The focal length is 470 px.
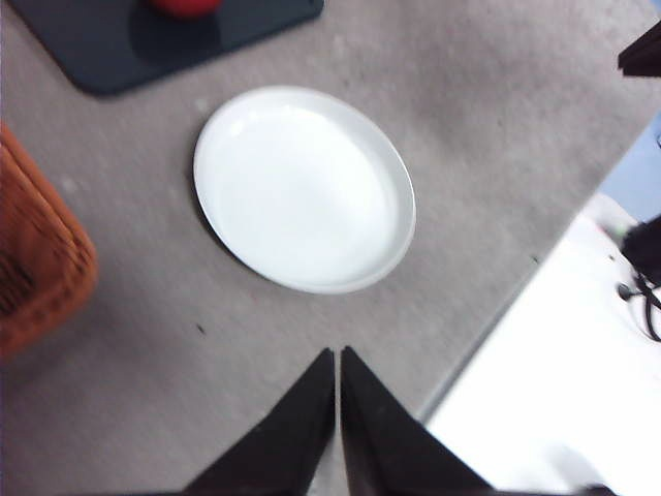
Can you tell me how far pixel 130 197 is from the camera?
34.5 centimetres

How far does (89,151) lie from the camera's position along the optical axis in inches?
13.69

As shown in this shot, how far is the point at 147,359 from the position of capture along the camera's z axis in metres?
0.304

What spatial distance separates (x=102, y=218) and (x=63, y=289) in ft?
0.317

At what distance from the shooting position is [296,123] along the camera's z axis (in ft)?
1.383

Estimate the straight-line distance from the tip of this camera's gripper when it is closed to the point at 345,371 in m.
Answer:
0.016

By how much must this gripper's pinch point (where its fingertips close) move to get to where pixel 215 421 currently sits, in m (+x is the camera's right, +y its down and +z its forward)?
(-0.080, 0.082, 0.181)

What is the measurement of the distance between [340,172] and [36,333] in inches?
10.29

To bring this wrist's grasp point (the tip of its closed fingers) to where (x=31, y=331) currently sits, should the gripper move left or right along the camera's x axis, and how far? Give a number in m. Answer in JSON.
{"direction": "left", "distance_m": 0.154}

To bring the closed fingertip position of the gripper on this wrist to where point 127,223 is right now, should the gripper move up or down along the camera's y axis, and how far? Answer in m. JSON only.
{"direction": "up", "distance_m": 0.047}

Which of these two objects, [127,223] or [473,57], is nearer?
[127,223]

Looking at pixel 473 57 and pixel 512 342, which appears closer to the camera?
pixel 512 342

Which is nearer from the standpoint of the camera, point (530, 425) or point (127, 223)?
point (127, 223)

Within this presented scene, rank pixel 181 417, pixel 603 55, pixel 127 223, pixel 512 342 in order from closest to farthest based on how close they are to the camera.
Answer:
pixel 181 417
pixel 127 223
pixel 512 342
pixel 603 55

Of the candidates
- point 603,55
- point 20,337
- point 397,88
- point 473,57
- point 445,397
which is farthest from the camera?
point 603,55

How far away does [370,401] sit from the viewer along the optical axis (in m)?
0.092

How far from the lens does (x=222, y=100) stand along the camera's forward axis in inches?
16.11

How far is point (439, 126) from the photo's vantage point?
493 mm

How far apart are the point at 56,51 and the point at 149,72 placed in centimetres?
6.8

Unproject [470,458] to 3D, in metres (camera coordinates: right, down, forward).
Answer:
(0.099, 0.157, 0.353)

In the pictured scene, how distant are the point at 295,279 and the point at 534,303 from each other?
0.757ft

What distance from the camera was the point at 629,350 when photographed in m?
0.454

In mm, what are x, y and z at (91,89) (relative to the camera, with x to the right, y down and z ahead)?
(-190, -122, 362)

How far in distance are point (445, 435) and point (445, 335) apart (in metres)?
0.078

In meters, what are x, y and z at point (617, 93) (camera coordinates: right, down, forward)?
(0.380, -0.211, 0.642)

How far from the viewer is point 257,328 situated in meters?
0.337

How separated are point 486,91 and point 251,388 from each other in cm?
42.5
